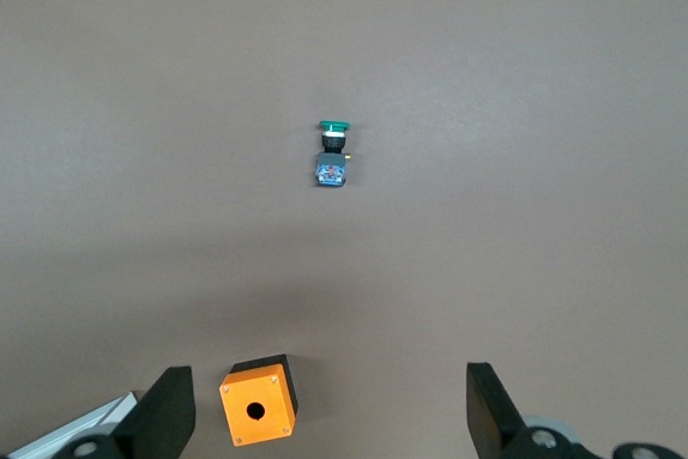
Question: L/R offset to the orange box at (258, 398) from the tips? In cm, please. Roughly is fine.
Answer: 11 cm left.

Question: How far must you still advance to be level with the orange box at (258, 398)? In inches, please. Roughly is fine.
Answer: 14 in.

